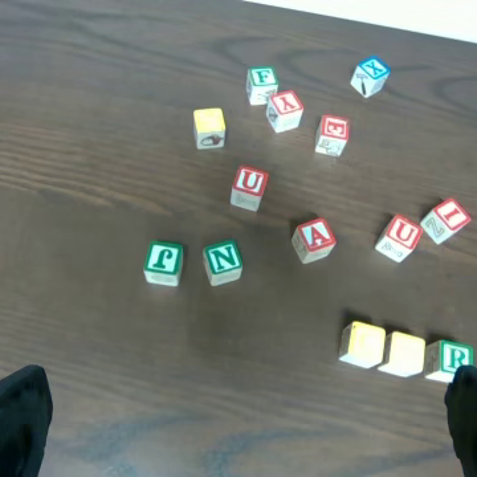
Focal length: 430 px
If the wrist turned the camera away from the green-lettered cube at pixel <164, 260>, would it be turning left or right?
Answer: right
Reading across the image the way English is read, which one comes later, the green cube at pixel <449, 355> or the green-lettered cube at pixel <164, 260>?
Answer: the green cube
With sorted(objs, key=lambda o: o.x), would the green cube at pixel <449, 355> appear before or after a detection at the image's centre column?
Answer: after
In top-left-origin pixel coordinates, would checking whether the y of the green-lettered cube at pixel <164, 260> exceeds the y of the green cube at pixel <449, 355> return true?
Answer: no
